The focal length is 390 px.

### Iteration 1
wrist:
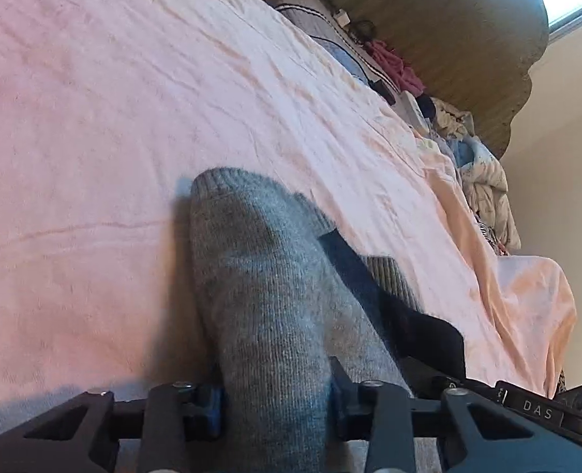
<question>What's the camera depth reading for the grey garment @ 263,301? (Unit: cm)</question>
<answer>12.6 cm.</answer>
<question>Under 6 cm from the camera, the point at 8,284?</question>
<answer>No.</answer>
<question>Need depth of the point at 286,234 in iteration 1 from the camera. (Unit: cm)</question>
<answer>15.3 cm.</answer>

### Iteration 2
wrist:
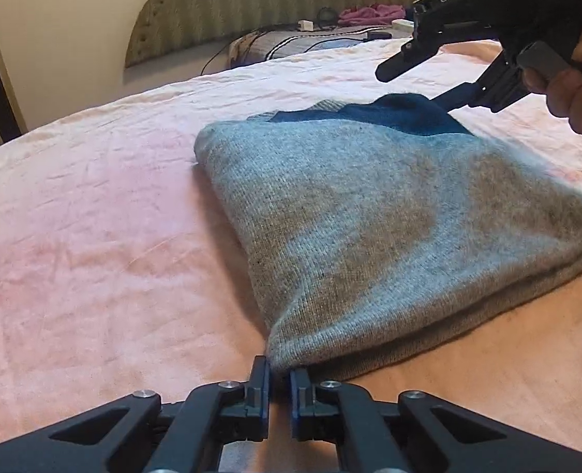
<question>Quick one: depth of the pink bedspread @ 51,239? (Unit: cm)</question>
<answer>27.8 cm.</answer>
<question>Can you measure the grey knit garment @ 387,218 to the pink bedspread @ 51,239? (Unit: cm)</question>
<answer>26.2 cm.</answer>
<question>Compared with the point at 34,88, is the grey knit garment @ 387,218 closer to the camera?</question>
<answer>Yes.</answer>
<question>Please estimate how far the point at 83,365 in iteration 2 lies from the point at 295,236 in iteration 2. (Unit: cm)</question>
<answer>12.8 cm.</answer>
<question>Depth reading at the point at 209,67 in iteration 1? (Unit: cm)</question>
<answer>27.1 cm.</answer>

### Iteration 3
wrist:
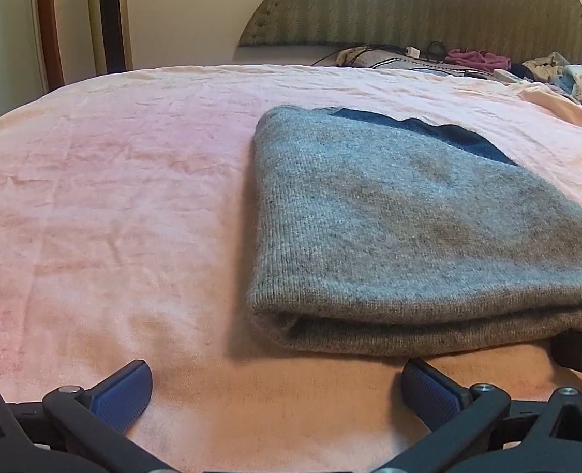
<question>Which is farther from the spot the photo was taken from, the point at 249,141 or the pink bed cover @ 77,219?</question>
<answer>The point at 249,141.</answer>
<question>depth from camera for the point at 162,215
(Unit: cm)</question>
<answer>23.6 cm.</answer>
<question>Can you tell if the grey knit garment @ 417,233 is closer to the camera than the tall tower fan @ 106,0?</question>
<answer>Yes.</answer>
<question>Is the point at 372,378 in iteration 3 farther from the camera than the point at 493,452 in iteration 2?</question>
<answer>Yes.</answer>
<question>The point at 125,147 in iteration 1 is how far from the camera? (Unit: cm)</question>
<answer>17.2 cm.</answer>
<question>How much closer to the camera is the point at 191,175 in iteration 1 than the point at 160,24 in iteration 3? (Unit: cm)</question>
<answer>106.7 cm.</answer>
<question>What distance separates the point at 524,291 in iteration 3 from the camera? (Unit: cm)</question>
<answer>14.4 cm.</answer>
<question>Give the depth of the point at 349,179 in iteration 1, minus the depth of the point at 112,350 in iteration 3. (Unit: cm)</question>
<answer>21.7 cm.</answer>
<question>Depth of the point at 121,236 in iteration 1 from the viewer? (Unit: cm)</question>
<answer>14.6 cm.</answer>
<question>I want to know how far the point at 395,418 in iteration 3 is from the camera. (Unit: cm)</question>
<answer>12.4 cm.</answer>
